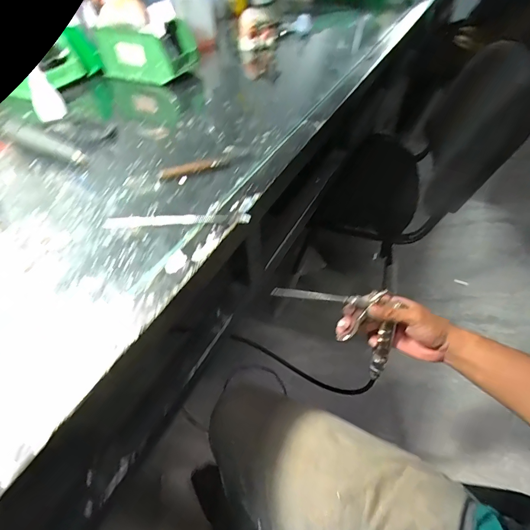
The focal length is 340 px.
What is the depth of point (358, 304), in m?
0.46
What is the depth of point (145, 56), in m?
0.63
